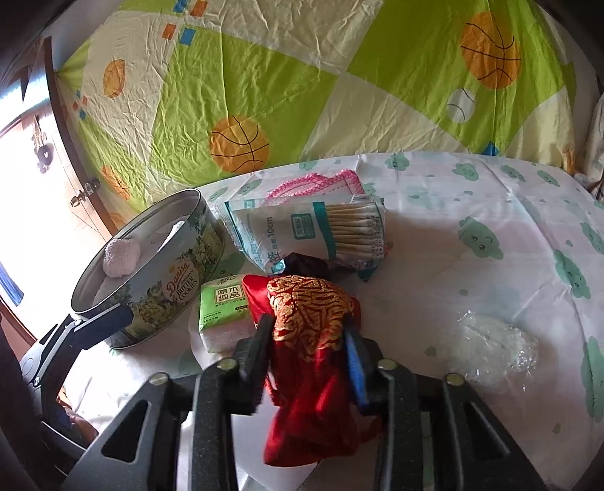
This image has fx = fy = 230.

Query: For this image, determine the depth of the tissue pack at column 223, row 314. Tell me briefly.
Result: Looks like 5.5 in.
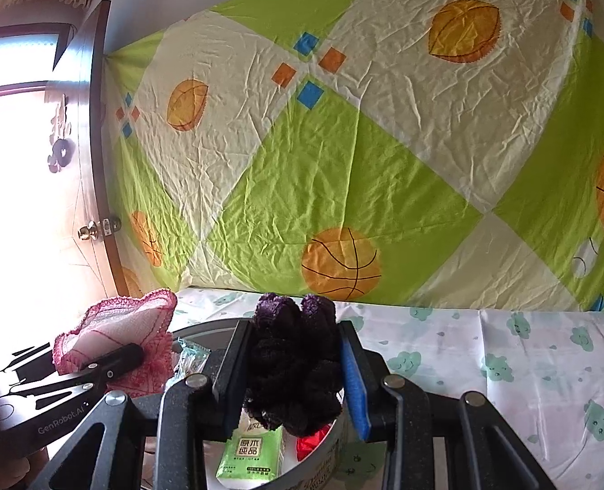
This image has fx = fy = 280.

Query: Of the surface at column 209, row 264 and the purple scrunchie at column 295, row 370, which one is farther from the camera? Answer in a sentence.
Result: The surface at column 209, row 264 lies farther out.
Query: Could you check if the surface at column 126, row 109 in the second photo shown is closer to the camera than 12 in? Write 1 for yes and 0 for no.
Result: 0
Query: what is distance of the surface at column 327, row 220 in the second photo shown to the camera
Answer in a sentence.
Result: It's roughly 17.8 in from the lens.
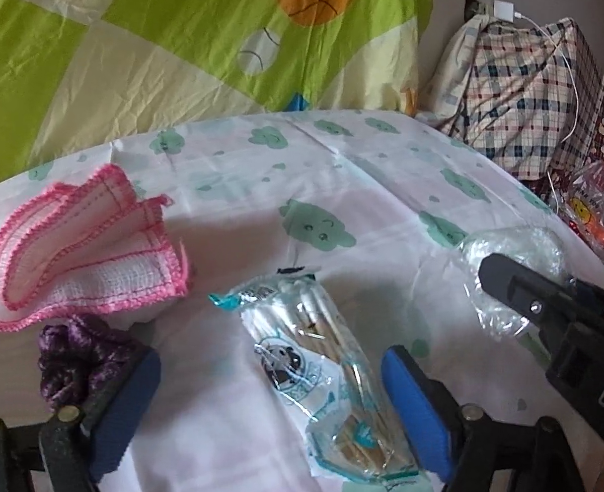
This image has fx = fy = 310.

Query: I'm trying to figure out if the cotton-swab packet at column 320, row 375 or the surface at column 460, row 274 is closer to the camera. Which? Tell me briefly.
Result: Going with the cotton-swab packet at column 320, row 375.
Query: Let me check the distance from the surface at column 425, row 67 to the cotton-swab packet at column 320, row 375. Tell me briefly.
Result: roughly 23.3 in
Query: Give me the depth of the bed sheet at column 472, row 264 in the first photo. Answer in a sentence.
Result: I'd say 6.3 in.
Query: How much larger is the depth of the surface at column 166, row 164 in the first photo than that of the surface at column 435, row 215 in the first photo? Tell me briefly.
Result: 11.2 in behind.
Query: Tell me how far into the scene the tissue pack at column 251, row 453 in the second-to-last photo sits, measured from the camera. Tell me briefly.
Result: Close to 6.8 in.
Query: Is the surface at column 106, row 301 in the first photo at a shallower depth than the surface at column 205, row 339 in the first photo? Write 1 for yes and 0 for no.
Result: 0
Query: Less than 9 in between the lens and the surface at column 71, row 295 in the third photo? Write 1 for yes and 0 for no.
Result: 1
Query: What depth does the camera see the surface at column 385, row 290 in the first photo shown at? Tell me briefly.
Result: Estimated at 6.7 in.
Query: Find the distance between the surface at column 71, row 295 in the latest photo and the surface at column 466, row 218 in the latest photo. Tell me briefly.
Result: approx 12.0 in
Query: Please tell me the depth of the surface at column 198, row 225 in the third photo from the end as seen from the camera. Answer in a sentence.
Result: The surface at column 198, row 225 in the third photo from the end sits about 9.2 in away.
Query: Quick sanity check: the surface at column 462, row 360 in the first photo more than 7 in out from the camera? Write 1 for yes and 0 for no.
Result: 0
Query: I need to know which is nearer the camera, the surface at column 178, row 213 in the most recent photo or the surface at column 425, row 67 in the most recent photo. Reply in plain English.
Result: Looks like the surface at column 178, row 213 in the most recent photo.
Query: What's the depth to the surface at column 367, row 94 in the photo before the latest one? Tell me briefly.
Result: Looks like 14.4 in.
